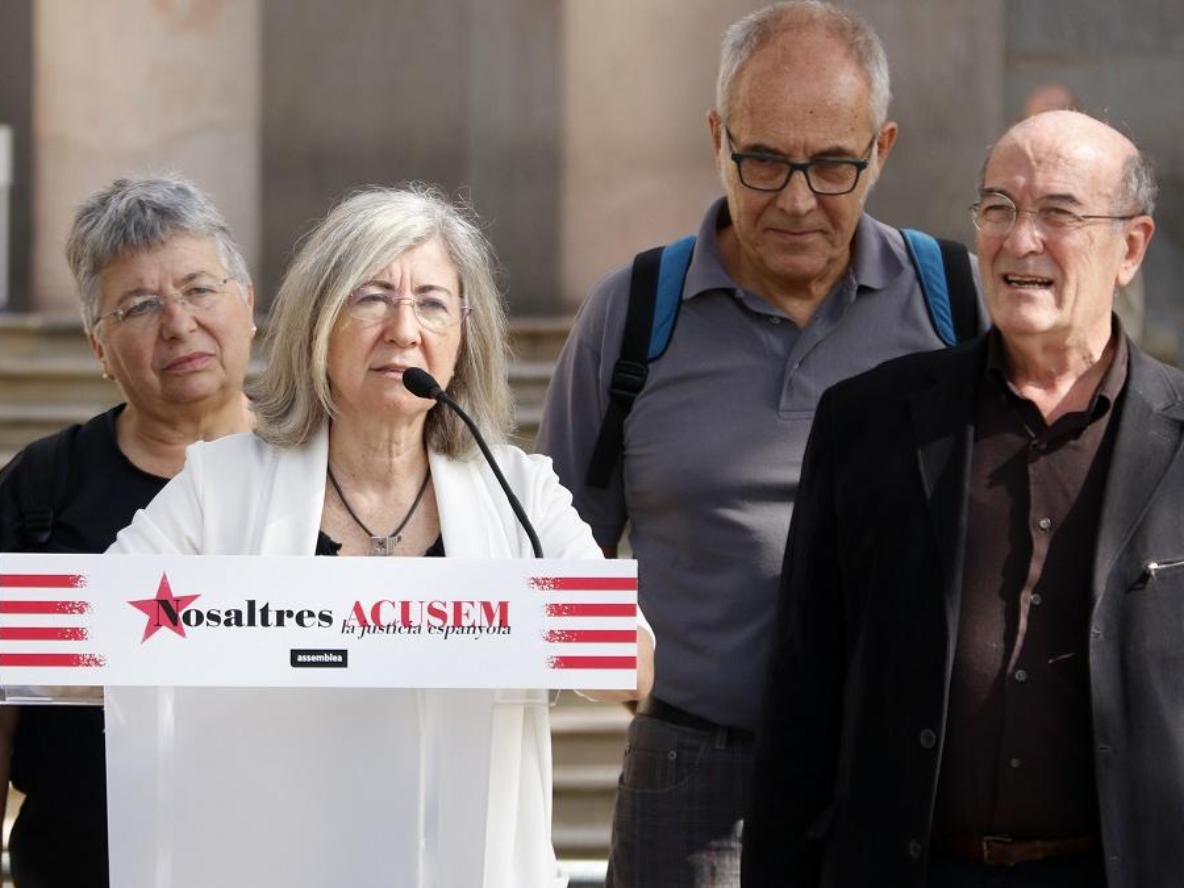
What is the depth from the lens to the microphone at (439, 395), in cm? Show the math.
Edge pixels: (404, 370), (543, 552)
True size parallel to the image plane ≈ 32.3 cm
Size in the image = √((543 − 404)² + (552 − 370)²) = 229 px
Focal length ≈ 4160 px
Distance = focal length × true size / size in the image = 4160 × 32.3 / 229 = 586.8 cm
